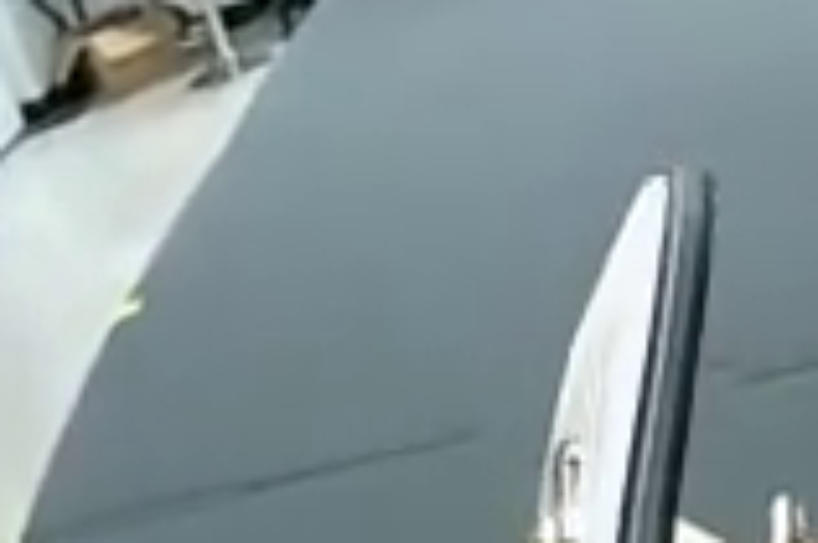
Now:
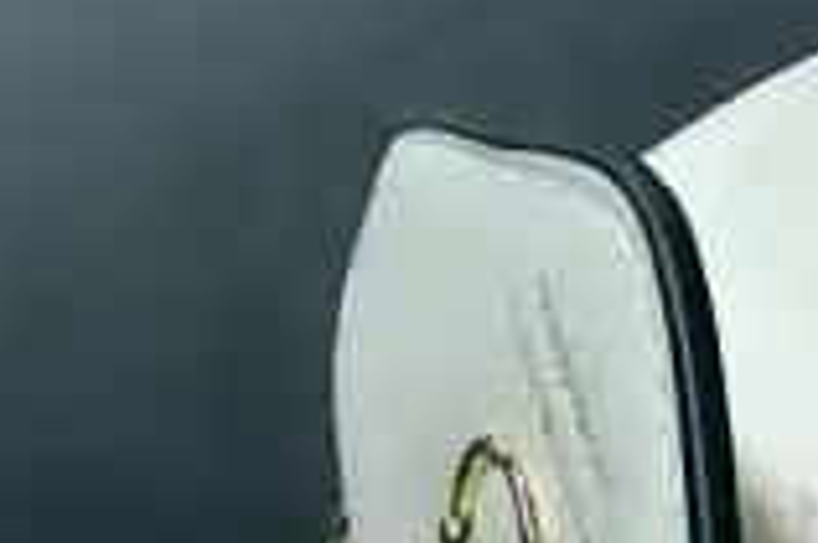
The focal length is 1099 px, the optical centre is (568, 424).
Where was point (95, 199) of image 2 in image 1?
[386, 370]
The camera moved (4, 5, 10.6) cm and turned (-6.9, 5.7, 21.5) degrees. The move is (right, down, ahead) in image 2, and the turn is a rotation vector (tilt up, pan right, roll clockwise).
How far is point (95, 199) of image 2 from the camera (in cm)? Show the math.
Same point in image 1: (386, 370)
Lens distortion: too large to triangulate
Estimated depth ≈ 43.0 cm
